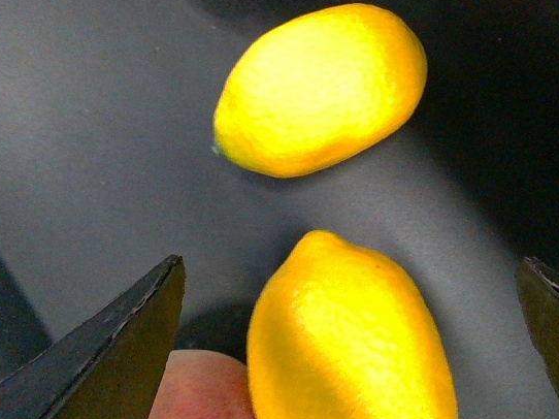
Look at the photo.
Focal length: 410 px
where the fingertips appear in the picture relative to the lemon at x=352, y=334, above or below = Above.
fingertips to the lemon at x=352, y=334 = 0.026 meters.
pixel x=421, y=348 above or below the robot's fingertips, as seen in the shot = Below.
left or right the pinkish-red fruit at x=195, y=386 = Left.
